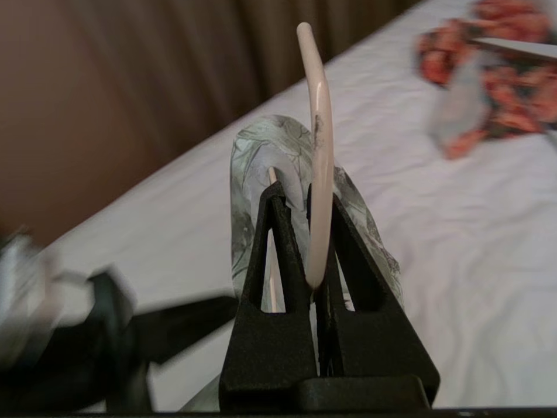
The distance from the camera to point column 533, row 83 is 70.3cm.
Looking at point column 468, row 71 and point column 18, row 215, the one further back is point column 18, row 215.
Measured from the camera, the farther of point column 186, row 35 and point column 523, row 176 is point column 186, row 35.
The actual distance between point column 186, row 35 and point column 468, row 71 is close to 113.1cm.
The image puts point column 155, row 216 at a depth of 73.3cm.
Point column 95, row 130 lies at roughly 148.6cm from the camera.
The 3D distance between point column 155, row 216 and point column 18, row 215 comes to 108.7cm.
